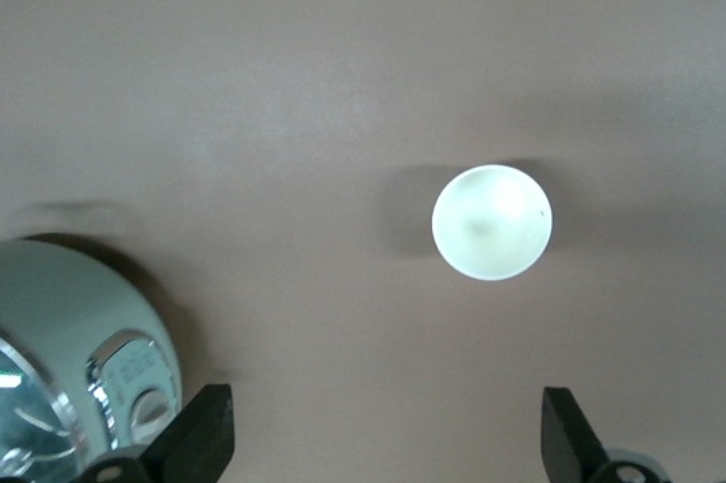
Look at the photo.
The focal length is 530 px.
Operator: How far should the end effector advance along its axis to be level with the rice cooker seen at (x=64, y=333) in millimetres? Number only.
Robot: 185
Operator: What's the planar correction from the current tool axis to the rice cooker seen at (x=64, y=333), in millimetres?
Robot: 230 left, then 33 down
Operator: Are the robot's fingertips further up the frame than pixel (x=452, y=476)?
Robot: yes
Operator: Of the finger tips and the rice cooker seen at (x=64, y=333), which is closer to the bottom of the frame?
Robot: the finger tips
